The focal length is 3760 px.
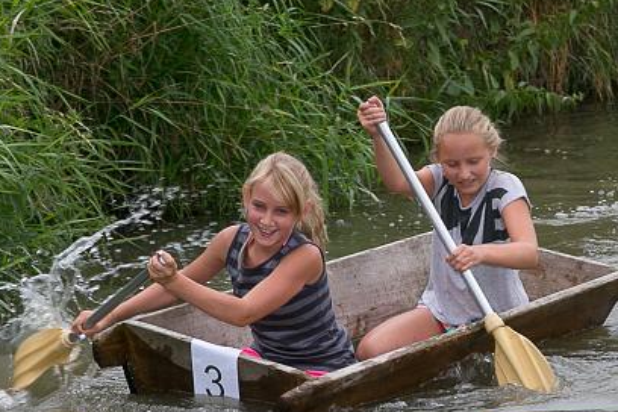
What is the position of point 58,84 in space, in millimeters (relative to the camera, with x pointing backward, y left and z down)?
(-17410, 1160, -564)

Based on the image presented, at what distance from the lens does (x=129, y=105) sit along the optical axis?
1741cm

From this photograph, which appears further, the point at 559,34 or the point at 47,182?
the point at 559,34

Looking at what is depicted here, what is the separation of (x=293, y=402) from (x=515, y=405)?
0.97 m

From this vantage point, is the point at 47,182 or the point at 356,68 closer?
the point at 47,182

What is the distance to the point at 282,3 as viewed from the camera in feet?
61.2

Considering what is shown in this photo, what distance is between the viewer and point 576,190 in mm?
19290

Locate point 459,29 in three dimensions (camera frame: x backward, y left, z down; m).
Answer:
(-22.68, -0.91, -1.06)

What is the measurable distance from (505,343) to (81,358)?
185 centimetres

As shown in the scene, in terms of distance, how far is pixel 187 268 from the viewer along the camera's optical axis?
1243cm

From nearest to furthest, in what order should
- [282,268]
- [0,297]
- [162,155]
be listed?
[282,268]
[0,297]
[162,155]

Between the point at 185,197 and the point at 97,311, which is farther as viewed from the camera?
the point at 185,197

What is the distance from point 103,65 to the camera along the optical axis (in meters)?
17.3

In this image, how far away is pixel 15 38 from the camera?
52.7 feet

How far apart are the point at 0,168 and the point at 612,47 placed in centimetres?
1078

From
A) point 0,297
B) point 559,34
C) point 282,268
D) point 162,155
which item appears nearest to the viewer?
point 282,268

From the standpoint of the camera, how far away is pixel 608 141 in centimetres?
2224

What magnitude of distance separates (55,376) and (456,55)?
954cm

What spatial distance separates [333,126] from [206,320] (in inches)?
190

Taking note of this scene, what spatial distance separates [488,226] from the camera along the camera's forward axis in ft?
43.8

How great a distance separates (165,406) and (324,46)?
828cm

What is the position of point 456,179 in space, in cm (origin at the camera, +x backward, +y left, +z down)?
(-1327, -52, -9)

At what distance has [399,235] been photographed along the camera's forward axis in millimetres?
17280
